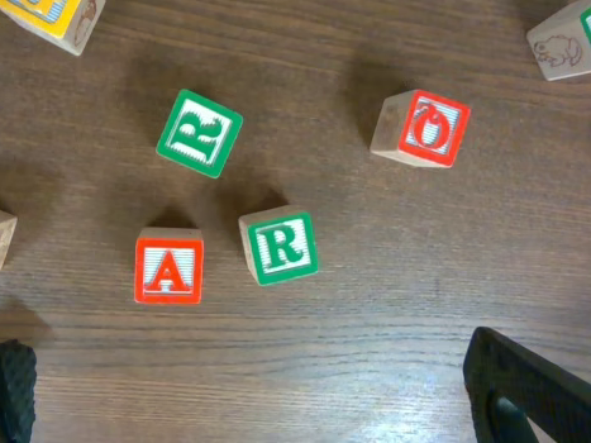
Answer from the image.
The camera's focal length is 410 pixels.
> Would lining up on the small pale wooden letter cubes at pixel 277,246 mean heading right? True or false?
true
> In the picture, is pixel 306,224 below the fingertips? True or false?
false
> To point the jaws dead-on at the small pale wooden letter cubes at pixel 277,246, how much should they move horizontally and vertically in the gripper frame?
19 millimetres right, 25 millimetres down
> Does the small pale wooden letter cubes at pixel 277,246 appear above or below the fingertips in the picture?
above
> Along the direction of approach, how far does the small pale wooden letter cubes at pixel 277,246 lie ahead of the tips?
95 millimetres
